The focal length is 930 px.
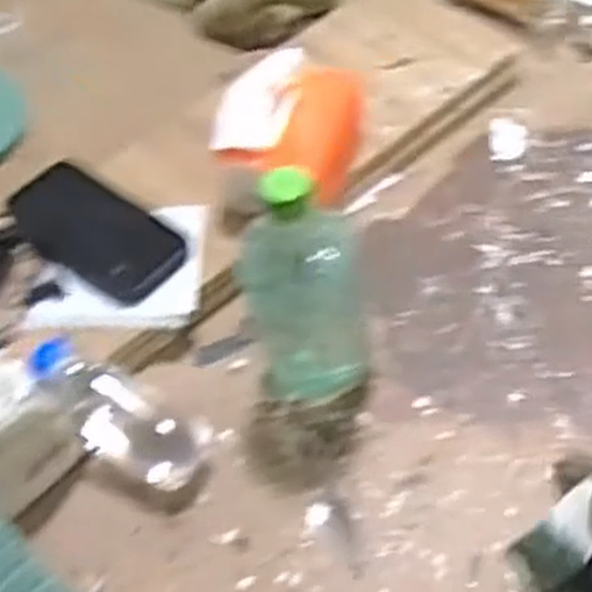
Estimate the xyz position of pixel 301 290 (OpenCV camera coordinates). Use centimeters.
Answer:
(0.4, -0.3, 62.7)

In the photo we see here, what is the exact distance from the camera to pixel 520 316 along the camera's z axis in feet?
2.419

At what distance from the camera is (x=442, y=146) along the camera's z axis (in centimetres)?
84.7

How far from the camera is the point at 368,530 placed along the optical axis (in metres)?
0.642

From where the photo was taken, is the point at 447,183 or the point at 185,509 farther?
the point at 447,183

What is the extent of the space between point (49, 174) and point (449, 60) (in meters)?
0.385

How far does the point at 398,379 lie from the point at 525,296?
0.428 feet

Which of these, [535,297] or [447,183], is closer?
[535,297]

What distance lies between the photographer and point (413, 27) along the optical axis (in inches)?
36.96

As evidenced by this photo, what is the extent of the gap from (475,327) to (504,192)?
0.150m

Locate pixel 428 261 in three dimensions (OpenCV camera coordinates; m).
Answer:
(0.111, -0.028, 0.781)

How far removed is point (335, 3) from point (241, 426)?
482mm

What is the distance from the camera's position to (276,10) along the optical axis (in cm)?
93.3

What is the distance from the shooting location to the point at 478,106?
86.0 centimetres

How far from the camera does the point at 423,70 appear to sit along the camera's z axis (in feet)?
2.912

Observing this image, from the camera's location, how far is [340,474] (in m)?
0.673

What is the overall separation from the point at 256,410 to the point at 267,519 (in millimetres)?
91

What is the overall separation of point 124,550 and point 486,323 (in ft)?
1.072

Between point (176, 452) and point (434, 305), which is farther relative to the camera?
point (434, 305)

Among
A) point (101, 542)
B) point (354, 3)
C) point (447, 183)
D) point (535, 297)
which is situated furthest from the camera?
point (354, 3)

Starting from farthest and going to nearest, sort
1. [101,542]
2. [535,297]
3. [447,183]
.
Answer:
1. [447,183]
2. [535,297]
3. [101,542]

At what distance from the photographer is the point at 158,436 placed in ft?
2.226

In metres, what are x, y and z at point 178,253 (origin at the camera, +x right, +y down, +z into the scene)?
(-0.096, -0.034, 0.780)
